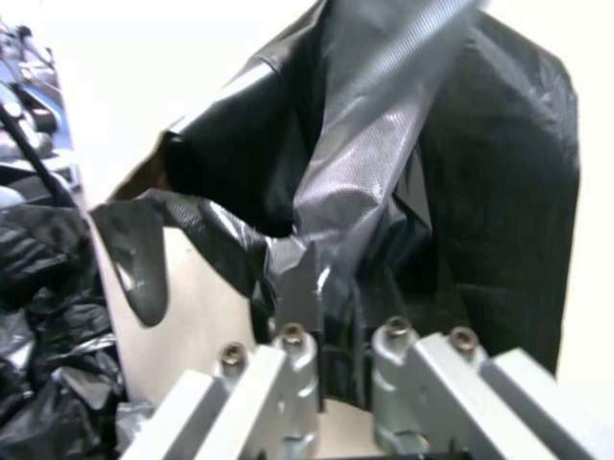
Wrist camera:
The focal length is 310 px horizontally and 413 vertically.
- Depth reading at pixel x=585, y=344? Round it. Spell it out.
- thirty centimetres
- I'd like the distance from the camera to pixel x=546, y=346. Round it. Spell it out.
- twenty-eight centimetres
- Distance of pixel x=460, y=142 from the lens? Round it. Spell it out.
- twenty-six centimetres
